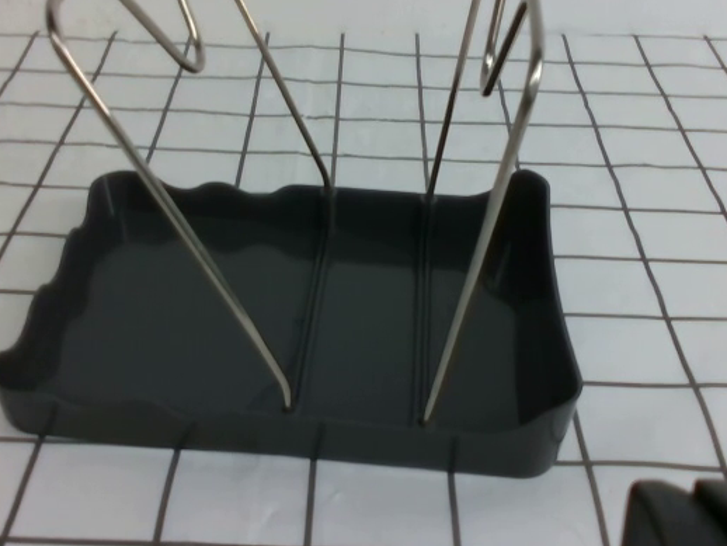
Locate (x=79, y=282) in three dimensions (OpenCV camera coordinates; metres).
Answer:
(-0.120, 0.004, 0.359)

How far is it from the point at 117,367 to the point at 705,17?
0.461 m

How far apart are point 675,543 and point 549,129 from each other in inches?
16.59

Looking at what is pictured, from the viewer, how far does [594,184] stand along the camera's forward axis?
457 mm

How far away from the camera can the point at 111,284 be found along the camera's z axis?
0.368 m

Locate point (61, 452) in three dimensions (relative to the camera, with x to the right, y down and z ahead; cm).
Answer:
(-10.8, 6.4, 30.1)

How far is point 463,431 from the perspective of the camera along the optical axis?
0.291 meters

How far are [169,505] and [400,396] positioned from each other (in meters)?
0.097

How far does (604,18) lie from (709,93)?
8.9 centimetres

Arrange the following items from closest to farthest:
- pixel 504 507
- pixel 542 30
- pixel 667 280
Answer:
pixel 504 507 < pixel 667 280 < pixel 542 30

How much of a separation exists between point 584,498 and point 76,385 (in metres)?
0.194

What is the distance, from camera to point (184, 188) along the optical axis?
1.405ft

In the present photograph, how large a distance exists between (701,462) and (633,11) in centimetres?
35.9

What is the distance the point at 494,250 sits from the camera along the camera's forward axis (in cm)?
39.6

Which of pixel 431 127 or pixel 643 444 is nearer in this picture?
pixel 643 444

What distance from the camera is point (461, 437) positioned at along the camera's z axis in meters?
0.291

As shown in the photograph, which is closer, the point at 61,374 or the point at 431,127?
the point at 61,374

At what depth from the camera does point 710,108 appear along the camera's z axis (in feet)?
1.722

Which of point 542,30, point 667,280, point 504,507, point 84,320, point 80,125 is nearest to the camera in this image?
point 504,507

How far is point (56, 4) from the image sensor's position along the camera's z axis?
53.2 centimetres

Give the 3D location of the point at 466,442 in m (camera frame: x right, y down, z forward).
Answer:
(0.036, 0.059, 0.293)

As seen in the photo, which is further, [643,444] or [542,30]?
[542,30]

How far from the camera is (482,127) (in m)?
0.493
